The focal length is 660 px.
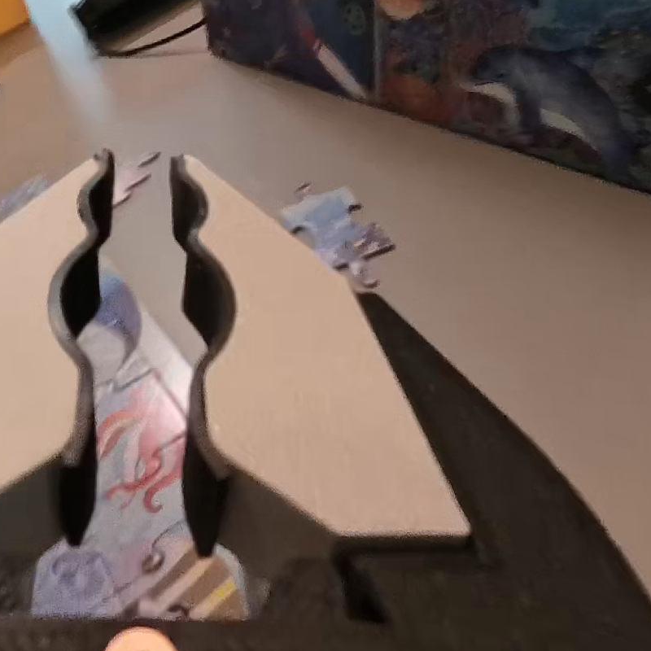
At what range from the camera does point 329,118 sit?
35.2 cm

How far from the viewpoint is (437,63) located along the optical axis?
0.311m

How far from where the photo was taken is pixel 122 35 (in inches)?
18.80

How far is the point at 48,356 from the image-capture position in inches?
3.07

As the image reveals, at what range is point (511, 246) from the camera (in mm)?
276

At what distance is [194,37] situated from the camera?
1.481ft

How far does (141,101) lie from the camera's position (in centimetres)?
40.3

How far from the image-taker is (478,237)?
0.281 metres

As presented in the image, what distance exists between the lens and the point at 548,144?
29.8 centimetres
